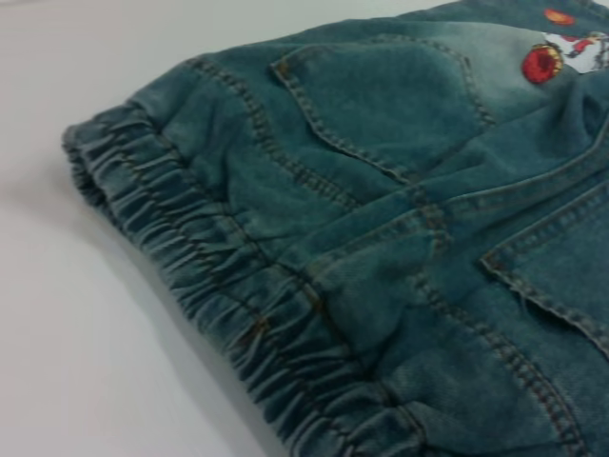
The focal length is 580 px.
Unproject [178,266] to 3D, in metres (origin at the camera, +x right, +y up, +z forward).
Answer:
(-0.047, -0.014, 0.229)

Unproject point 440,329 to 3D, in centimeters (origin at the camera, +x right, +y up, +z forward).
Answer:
(5.5, -3.8, 22.5)

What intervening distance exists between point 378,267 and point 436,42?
0.202 meters

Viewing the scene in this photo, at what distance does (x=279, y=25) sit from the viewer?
0.423 meters

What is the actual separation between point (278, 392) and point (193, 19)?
0.980ft

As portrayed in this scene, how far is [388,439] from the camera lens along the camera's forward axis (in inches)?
7.56

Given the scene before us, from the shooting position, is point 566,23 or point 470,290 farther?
point 566,23

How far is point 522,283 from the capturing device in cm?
25.6

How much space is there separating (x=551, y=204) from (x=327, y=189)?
11.5cm

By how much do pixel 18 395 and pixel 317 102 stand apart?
198 mm

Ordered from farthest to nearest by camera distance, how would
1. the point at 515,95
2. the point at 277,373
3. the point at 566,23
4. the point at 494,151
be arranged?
the point at 566,23 > the point at 515,95 > the point at 494,151 > the point at 277,373

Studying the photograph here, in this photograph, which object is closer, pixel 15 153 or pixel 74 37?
pixel 15 153

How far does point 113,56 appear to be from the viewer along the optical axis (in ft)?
1.178

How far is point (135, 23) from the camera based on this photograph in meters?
0.392

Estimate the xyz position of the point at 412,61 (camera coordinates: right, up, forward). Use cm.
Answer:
(6.9, 10.3, 35.2)

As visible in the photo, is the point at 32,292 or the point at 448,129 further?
the point at 448,129

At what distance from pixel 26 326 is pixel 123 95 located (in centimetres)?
16.0

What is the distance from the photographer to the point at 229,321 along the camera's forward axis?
21.5 centimetres

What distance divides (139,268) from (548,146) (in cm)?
22.4

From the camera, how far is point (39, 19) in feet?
1.236

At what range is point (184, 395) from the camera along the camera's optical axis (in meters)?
0.208

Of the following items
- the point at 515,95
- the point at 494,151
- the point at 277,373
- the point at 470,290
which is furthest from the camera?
the point at 515,95

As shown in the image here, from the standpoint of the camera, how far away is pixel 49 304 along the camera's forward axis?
0.227 m
